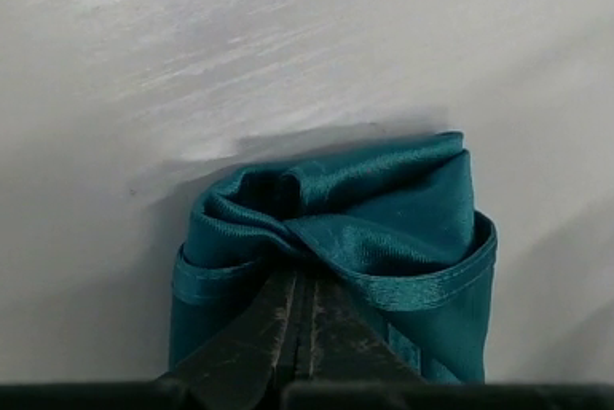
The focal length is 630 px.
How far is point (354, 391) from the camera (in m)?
0.034
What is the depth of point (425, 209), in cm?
14.3
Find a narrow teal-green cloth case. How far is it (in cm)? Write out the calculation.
Pixel: (383, 212)
Opposite edges: (186, 242), (495, 259)
Size in pixels = √((495 − 186)² + (259 − 242)²) = 309 px
True size ≈ 7.1 cm
Distance from the camera = focal length × true size / size in pixels = 630 × 7.1 / 309 = 14.5 cm
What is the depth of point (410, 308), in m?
0.134
